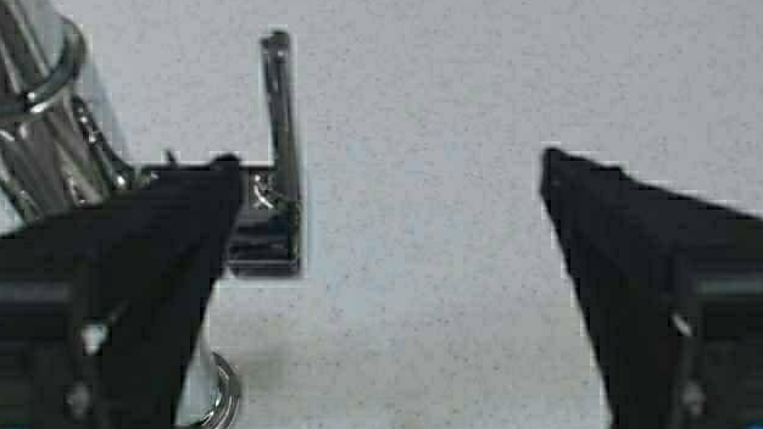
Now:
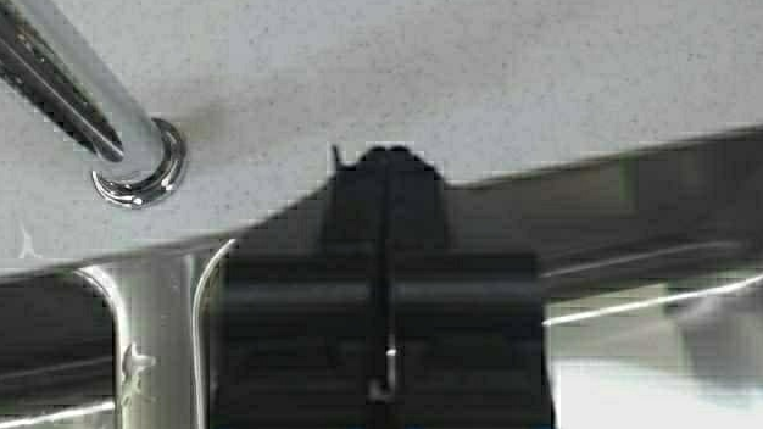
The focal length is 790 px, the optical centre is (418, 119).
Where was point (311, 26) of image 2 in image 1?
[393, 287]
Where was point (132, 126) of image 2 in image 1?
[198, 376]
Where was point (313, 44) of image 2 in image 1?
[392, 308]
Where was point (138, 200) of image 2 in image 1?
out of view
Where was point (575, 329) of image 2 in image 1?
out of view
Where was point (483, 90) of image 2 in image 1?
[559, 406]
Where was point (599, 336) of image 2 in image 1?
out of view
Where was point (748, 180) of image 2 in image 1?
out of view
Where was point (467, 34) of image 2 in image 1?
[551, 336]
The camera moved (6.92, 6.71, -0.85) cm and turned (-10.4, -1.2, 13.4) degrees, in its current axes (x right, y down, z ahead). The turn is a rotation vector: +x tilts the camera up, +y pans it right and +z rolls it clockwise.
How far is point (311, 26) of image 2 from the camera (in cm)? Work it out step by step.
In image 1: (393, 287)
Lens distortion: small
Without the rotation = (393, 287) rotated by (10.4, 1.2, -13.4) degrees = (432, 142)
Disparity in x = 432 − 311 = 121 px
Pixels from centre = 432 − 418 = 14 px
Depth = (focal length × move right − pixels from centre × move ahead) ÷ disparity = (790 × 6.92 − 14 × (-0.85)) ÷ 121 = (5466.8 − (-11.9)) ÷ 121 = 5478.7 ÷ 121 = 45.3 cm
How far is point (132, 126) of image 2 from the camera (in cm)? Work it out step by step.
In image 1: (198, 376)
Lens distortion: small
Without the rotation = (198, 376) rotated by (10.4, 1.2, -13.4) degrees = (271, 264)
Disparity in x = 271 − 132 = 139 px
Pixels from centre = 271 − 418 = -147 px
Depth = (focal length × move right − pixels from centre × move ahead) ÷ disparity = (790 × 6.92 − (-147) × (-0.85)) ÷ 139 = (5466.8 − 124.95) ÷ 139 = 5341.85 ÷ 139 = 38.4 cm
